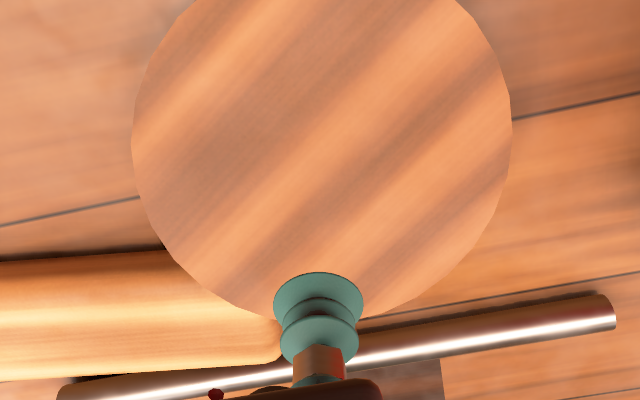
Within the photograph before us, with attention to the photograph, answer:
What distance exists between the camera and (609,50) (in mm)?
257

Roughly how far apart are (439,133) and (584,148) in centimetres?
11.8

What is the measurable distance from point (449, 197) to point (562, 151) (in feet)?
0.33

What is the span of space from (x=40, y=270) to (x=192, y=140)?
16.1 cm

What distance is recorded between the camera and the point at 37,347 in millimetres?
313

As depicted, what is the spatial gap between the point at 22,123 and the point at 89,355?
0.15m

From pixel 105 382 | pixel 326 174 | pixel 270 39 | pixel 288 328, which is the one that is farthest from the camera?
pixel 105 382

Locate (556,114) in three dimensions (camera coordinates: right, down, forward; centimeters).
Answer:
(13.6, -4.9, 27.6)

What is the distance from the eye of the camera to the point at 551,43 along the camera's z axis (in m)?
0.25

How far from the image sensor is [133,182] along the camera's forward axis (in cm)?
29.4

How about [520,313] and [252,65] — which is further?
[520,313]

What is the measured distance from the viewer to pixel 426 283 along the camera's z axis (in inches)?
10.03

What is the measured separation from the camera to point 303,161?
8.89 inches

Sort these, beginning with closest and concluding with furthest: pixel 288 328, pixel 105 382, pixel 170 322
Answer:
1. pixel 288 328
2. pixel 170 322
3. pixel 105 382

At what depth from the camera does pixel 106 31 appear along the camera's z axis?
24.6 centimetres

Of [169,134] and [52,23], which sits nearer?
[169,134]

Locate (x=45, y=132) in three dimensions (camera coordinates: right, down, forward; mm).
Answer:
(-157, -39, 275)

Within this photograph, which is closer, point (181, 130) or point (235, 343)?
point (181, 130)

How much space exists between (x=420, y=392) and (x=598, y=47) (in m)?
0.30

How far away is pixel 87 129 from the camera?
10.81 inches

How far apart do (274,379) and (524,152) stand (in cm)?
23.6

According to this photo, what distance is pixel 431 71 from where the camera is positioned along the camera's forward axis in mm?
218

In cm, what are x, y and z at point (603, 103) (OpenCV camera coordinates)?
(16.1, -5.5, 27.3)
